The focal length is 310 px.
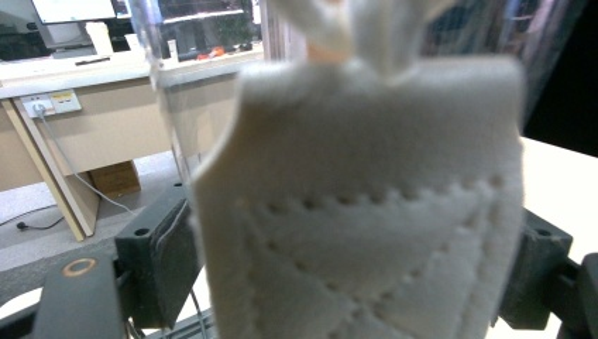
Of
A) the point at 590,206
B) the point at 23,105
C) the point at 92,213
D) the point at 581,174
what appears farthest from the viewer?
the point at 92,213

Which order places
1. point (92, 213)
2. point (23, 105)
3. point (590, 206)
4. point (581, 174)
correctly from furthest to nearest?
point (92, 213) > point (23, 105) > point (581, 174) > point (590, 206)

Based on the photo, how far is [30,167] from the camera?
4.050ft

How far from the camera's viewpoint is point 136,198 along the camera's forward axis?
5.526ft

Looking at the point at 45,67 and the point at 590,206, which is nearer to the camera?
the point at 590,206

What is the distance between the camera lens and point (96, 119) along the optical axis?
126.8 cm

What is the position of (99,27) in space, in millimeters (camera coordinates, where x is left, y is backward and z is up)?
(1064, -1617, 757)

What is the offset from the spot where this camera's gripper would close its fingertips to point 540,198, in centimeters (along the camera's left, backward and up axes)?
(-31.9, -29.9, -3.1)

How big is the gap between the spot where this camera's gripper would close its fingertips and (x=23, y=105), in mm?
1470

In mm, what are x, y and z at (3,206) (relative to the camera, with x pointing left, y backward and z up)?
(1648, -1696, -207)

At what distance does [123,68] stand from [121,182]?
0.697m

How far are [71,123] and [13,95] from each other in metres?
0.189

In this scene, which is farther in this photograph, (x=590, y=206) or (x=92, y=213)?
(x=92, y=213)

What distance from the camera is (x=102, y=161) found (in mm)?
1353

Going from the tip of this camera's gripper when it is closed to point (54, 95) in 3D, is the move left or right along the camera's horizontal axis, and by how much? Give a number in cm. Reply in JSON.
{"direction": "left", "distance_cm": 94.3}

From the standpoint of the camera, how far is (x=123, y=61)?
4.388ft

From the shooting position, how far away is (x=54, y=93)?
1.154 meters

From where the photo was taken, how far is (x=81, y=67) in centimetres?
125.2

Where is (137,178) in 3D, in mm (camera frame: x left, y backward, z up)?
(911, -1718, -50)

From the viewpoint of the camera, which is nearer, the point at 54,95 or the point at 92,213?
the point at 54,95

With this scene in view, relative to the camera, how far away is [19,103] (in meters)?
1.122

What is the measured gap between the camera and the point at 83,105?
48.26 inches

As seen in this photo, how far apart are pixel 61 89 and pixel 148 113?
31.4cm

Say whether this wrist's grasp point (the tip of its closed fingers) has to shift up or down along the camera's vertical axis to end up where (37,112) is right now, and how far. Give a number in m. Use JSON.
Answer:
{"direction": "up", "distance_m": 0.226}

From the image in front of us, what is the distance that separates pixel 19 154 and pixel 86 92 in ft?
1.175

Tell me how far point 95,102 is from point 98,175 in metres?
0.512

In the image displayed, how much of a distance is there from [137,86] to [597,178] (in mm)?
1448
